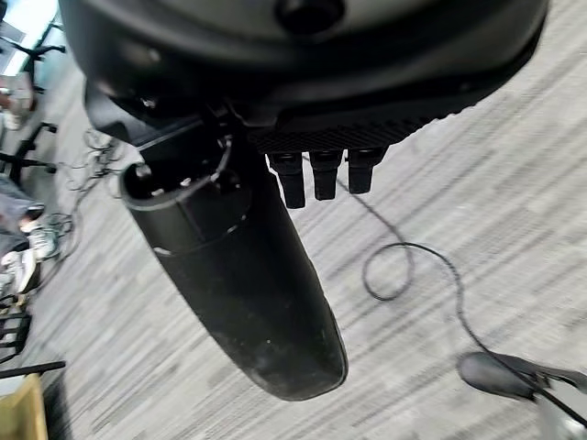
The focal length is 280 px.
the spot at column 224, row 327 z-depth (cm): 8
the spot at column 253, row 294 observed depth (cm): 8
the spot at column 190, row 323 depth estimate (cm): 103
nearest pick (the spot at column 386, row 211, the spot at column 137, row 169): spot at column 137, row 169
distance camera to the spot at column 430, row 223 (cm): 66
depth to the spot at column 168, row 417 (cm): 98
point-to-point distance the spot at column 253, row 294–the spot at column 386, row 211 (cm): 69
